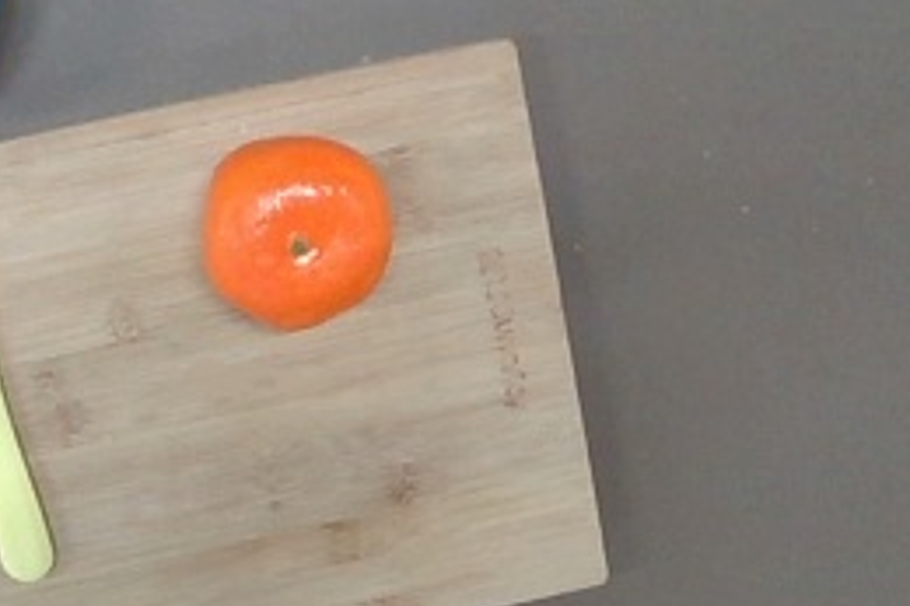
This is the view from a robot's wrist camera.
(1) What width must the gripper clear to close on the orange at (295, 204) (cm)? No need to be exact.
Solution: 7 centimeters
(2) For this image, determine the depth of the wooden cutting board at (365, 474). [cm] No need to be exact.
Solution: 57 centimeters
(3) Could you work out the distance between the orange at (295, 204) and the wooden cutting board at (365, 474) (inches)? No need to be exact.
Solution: 5 inches
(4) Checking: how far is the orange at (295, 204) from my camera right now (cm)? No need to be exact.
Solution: 50 centimeters
